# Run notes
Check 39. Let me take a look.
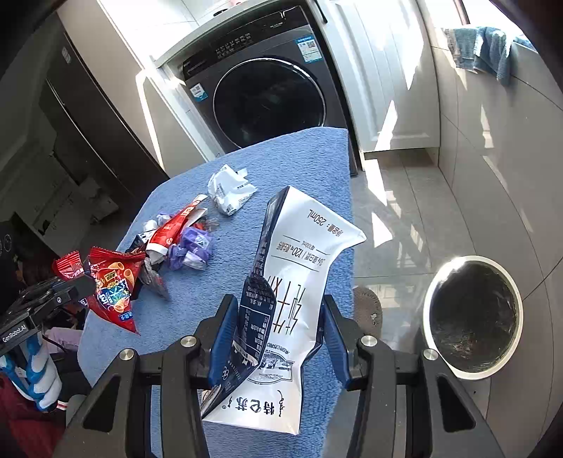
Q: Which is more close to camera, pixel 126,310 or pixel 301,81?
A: Pixel 126,310, by the look of it.
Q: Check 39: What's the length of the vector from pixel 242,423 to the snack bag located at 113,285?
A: Estimated: 14.4 centimetres.
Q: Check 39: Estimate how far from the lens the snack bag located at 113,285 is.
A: 13.9 centimetres or so.
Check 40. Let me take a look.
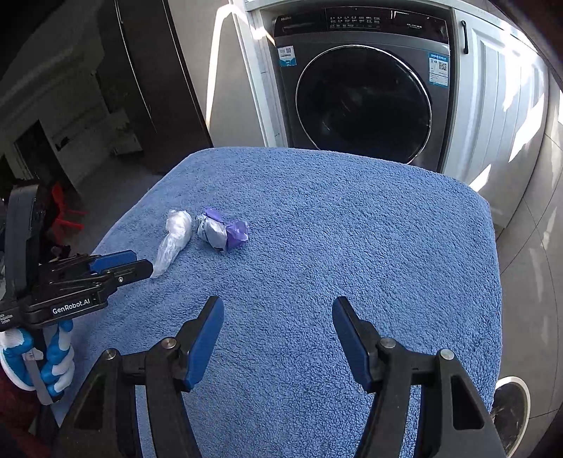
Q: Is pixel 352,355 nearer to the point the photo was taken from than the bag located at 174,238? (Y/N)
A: Y
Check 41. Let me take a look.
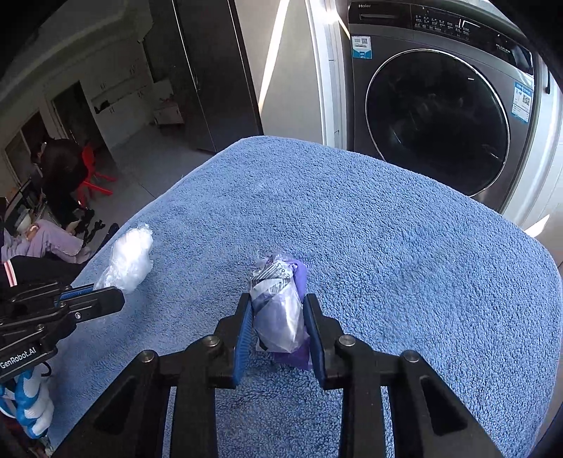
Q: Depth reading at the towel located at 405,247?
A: Looks like 16.7 centimetres.
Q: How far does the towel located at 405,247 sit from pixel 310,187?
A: It's about 12.3 centimetres.
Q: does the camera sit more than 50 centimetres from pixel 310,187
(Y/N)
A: N
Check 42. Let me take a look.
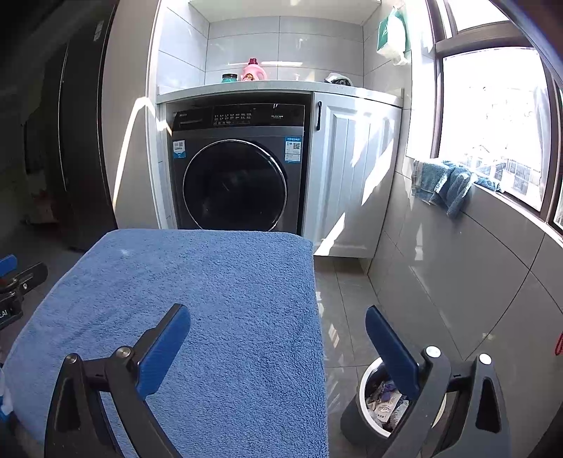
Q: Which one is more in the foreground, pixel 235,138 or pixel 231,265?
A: Pixel 231,265 is closer to the camera.
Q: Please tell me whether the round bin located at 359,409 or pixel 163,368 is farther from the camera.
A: the round bin located at 359,409
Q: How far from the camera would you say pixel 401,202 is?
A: Estimated at 81.3 centimetres.
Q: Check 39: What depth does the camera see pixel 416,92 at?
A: Approximately 56.3 centimetres.
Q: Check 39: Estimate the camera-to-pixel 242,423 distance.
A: Estimated at 7.8 centimetres.
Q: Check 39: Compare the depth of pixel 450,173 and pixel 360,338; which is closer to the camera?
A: I'd say pixel 360,338.
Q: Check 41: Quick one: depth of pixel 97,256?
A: Looks like 23.2 centimetres.
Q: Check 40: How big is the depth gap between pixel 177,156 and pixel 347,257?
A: Something like 108.5 centimetres.
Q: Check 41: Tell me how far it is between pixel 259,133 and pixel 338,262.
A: Looks like 98.7 centimetres.
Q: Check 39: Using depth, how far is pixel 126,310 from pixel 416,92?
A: Roughly 103.1 centimetres in a straight line.
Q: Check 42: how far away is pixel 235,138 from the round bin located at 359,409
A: Best guess: 97.6 centimetres.
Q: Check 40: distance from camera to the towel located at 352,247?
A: I'd estimate 20.7 centimetres.
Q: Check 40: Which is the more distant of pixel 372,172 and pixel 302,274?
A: That's pixel 372,172.
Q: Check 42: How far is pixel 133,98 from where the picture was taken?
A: 63.6 centimetres, roughly.
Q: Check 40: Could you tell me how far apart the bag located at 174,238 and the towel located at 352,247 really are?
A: They're about 19.5 centimetres apart.
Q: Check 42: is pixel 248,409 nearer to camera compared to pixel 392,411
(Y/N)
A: Y
